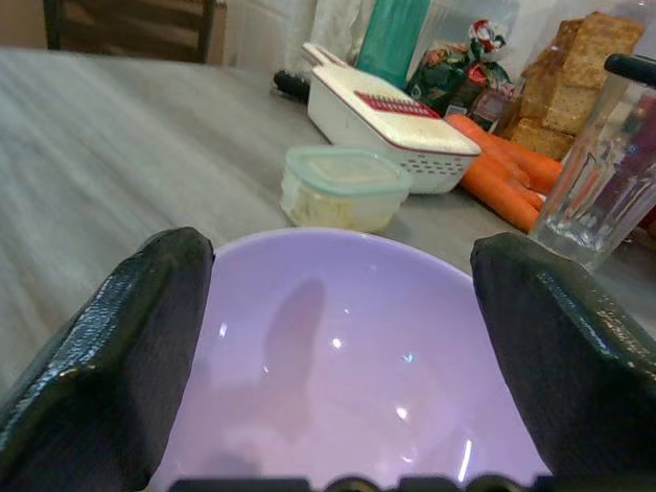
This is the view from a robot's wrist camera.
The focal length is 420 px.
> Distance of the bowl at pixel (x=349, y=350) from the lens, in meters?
0.193 m
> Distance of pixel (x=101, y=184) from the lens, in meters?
0.275 m
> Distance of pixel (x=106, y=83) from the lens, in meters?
0.423 m
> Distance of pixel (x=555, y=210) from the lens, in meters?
0.348 m
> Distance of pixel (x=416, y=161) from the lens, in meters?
0.351 m
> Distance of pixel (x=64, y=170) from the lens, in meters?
0.278 m
